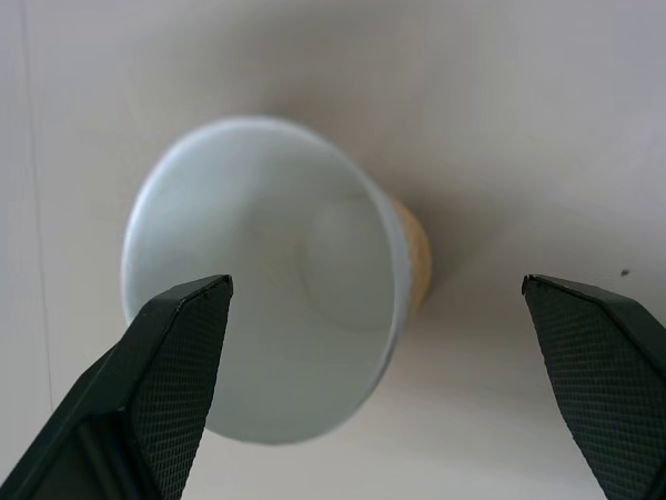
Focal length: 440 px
Depth of the point at <189, 351> from the viewer?
a. 23mm
b. 41mm
c. 75mm
d. 12mm
c. 75mm

For this image, determine the depth of the point at <645, 369>.
a. 35mm
b. 19mm
c. 117mm
d. 64mm
d. 64mm

Looking at this photo, what's the depth of the point at <8, 492>?
a. 49mm
b. 5mm
c. 23mm
d. 11mm
a. 49mm

Would the point at <147, 110> be farther from the viewpoint than the point at <624, 450>?
a. Yes
b. No
a. Yes

